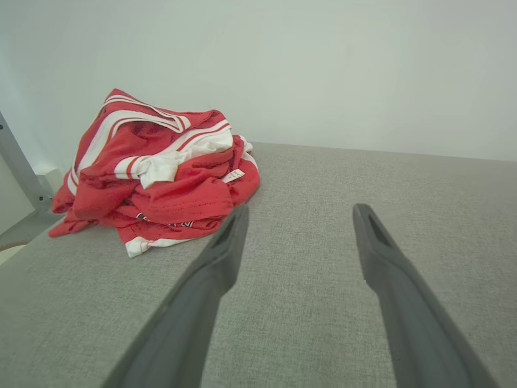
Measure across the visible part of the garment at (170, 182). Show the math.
Real size ≈ 19.2 cm
Edges: (75, 158), (244, 201)
Size in the image = sqrt((244 - 75)^2 + (201 - 158)^2) = 174 px
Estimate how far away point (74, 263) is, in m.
0.234
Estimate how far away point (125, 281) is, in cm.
21.6
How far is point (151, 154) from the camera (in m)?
0.282
